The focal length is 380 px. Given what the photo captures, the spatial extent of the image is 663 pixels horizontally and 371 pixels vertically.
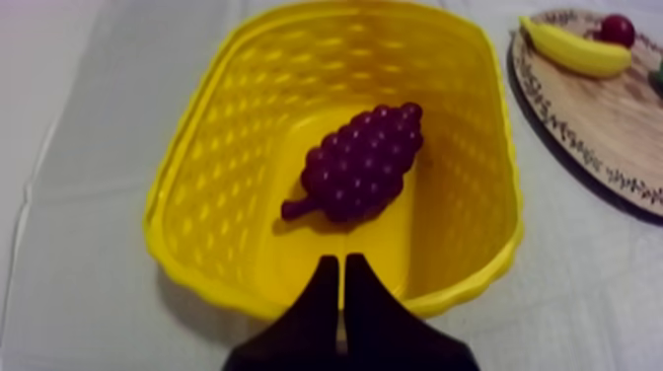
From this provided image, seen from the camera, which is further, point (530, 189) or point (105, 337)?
point (530, 189)

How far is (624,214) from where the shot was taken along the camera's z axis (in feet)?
0.897

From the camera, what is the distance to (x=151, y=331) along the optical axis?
0.858ft

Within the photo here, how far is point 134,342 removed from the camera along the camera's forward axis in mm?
257

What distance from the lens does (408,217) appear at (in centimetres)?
28.4

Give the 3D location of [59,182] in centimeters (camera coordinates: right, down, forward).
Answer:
(-30.8, -0.7, 35.2)

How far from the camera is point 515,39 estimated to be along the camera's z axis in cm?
38.5

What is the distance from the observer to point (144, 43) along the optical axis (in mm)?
467

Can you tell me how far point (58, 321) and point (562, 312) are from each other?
0.427m

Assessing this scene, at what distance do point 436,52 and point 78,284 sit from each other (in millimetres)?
372

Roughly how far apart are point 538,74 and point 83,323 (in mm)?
510

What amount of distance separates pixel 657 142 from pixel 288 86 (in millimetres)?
399

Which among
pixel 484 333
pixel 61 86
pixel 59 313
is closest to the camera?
pixel 484 333

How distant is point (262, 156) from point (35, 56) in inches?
14.62

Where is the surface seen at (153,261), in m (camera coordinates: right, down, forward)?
(-0.150, 0.062, 0.293)

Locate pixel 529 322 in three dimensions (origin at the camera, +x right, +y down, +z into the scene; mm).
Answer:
(145, 98, 241)

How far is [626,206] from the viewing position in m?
0.277

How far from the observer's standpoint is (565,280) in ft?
0.828

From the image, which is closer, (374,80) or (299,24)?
(299,24)

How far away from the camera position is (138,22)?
504 millimetres

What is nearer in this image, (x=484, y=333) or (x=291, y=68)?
(x=484, y=333)

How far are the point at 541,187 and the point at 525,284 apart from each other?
9.2 centimetres

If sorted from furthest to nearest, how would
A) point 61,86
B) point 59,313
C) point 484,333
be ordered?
point 61,86 → point 59,313 → point 484,333
